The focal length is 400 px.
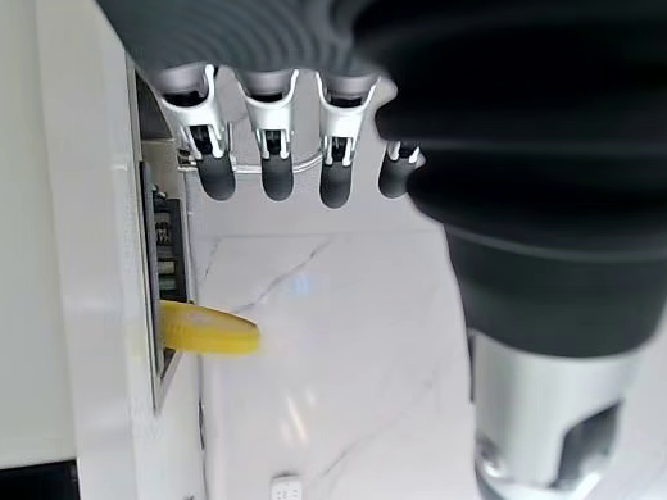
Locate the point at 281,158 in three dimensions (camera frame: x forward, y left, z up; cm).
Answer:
(16.6, 2.2, 3.7)

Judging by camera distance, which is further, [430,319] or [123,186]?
[430,319]

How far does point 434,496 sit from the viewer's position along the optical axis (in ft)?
3.228

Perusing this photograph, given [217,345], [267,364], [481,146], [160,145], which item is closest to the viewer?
[481,146]

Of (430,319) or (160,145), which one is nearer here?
(160,145)

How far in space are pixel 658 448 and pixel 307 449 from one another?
108.4 cm

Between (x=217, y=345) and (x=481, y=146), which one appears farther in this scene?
(x=217, y=345)

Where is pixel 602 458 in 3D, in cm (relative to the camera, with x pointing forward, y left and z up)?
(6.8, -4.8, -3.7)

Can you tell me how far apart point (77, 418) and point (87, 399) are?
0.015 metres

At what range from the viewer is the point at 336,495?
0.920 m

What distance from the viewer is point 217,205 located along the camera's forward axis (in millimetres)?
839

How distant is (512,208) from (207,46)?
0.060 meters

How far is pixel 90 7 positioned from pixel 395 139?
30.4cm

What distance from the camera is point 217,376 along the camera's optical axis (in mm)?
845

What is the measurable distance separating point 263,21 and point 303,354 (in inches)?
34.38

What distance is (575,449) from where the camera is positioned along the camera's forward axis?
0.066 meters

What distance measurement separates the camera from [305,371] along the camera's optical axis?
0.894 meters

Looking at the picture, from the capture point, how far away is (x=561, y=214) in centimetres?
5.0

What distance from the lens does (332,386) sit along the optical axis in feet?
2.986

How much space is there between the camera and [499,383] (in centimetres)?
6.7

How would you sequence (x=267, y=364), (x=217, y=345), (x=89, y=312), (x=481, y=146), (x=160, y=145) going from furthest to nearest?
(x=267, y=364) → (x=160, y=145) → (x=217, y=345) → (x=89, y=312) → (x=481, y=146)

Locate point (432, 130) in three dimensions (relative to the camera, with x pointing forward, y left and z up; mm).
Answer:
(59, -14, 17)

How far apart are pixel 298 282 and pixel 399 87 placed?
83.3 centimetres
